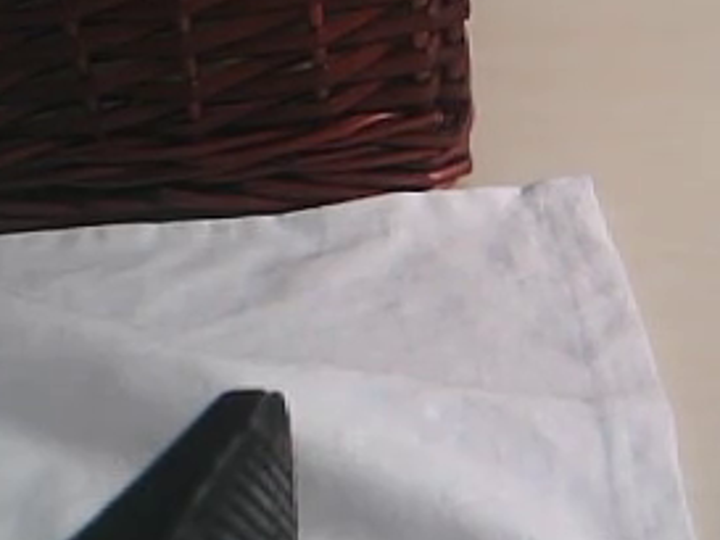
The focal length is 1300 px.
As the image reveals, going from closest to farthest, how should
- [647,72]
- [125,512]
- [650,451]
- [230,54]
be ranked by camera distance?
[125,512]
[650,451]
[230,54]
[647,72]

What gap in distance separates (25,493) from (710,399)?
0.657 ft

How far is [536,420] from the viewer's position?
0.393 m

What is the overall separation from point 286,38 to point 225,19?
0.022 m

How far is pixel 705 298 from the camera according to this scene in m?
0.429

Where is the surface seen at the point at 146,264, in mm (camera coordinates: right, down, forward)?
(-75, -3, 475)

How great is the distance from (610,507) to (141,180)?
0.710 ft

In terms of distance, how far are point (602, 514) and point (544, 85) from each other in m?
0.242

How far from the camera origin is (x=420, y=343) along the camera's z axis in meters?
0.425

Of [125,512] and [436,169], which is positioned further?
[436,169]

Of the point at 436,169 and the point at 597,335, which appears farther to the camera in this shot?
the point at 436,169

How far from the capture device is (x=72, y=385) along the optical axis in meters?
0.425

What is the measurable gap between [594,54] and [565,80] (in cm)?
2.8

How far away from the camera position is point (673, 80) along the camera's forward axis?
546mm

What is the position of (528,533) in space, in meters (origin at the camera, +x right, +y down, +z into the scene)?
(0.046, 0.071, 0.359)

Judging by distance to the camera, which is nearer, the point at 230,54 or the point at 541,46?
the point at 230,54

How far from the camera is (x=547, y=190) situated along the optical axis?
1.601 ft

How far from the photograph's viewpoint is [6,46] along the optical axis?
17.85 inches

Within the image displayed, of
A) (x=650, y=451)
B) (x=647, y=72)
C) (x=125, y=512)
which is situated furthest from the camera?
(x=647, y=72)

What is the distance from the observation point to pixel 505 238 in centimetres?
46.7

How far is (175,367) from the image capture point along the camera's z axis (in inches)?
16.81

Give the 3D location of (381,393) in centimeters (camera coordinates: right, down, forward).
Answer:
(0.7, 3.8, 40.7)

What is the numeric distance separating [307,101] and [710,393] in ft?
0.579
